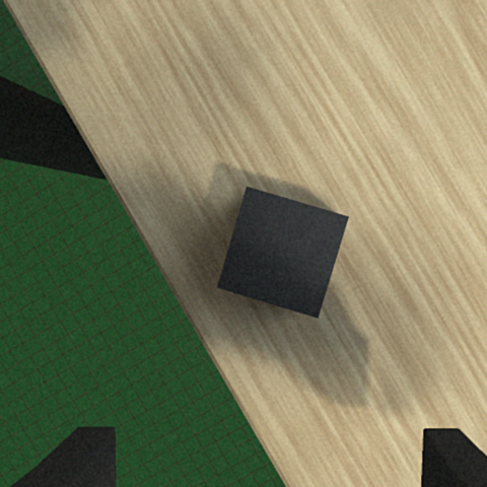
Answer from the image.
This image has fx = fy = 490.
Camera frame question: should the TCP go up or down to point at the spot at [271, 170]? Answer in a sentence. Going by the hand-eye camera, the hand must shift toward the spot at [271, 170] up.
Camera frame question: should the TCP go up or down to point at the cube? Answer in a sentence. Going by the hand-eye camera, the hand must shift toward the cube up.
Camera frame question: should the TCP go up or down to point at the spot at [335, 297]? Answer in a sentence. Going by the hand-eye camera, the hand must shift toward the spot at [335, 297] up.
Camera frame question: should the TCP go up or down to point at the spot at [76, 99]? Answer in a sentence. Going by the hand-eye camera, the hand must shift toward the spot at [76, 99] up.
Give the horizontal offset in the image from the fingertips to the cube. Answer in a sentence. In the left-right direction, the cube is displaced from the claw by 4 millimeters to the right.
